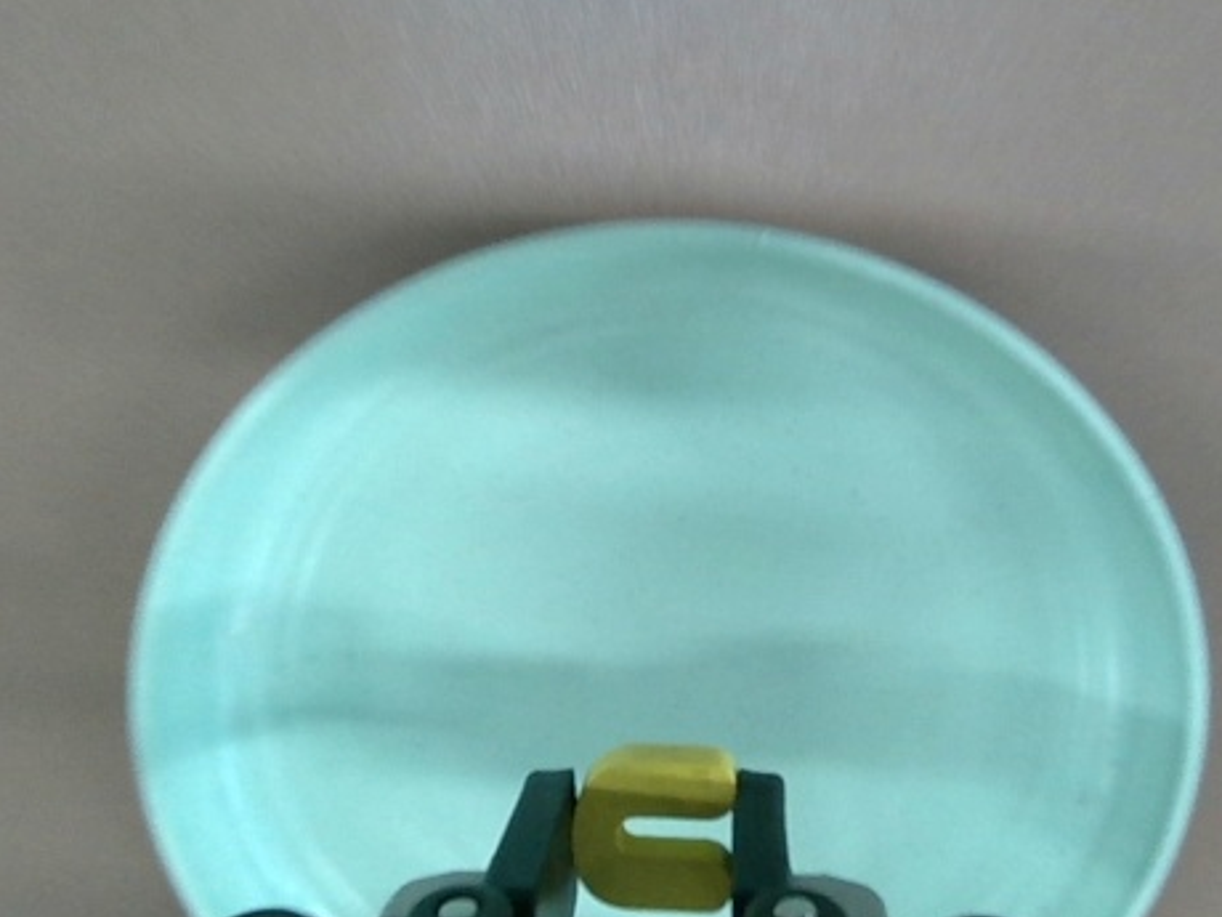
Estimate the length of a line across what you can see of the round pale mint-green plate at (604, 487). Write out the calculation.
Real size ≈ 18.4 cm
Opposite edges: (151, 566), (1197, 610)
Size in pixels = √((1197 − 151)² + (610 − 566)²) = 1047 px
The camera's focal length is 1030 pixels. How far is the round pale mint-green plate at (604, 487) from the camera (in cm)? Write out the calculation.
Depth = focal length × real size / size in pixels = 1030 × 18.4 / 1047 = 18.1 cm
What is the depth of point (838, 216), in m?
0.19
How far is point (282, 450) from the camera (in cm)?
17.8
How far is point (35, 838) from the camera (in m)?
0.22
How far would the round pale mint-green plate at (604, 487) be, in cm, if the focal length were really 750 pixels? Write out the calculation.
Depth = focal length × real size / size in pixels = 750 × 18.4 / 1047 = 13.2 cm
